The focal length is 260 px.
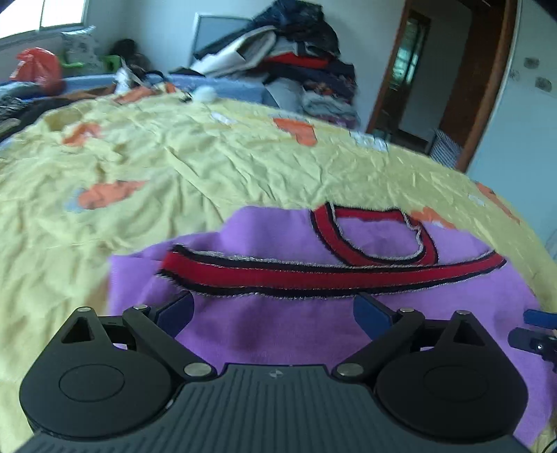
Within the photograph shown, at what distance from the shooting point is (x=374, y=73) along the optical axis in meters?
1.869

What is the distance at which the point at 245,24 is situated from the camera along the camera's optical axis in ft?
5.586

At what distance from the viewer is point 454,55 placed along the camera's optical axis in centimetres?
205.2

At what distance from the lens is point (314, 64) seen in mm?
1539

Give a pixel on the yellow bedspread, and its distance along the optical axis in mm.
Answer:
[174, 167], 296 mm

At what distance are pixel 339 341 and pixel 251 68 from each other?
1.795 meters

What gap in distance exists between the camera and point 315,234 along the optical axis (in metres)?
0.247

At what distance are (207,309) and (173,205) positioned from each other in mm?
130

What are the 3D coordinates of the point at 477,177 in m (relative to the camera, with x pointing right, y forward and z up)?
(1.120, 1.087, 0.313)

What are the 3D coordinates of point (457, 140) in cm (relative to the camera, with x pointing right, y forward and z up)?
(161.6, 177.8, 82.6)

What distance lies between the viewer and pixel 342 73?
5.597ft

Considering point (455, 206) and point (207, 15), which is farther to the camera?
point (207, 15)

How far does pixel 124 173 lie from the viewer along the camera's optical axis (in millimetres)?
266

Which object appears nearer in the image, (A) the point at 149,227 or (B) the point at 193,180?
(A) the point at 149,227

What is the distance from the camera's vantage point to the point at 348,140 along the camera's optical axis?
524mm

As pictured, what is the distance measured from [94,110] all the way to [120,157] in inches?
10.08

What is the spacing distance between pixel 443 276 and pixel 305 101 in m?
1.808

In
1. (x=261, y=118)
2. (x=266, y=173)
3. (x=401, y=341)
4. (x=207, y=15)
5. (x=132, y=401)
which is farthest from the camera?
(x=207, y=15)
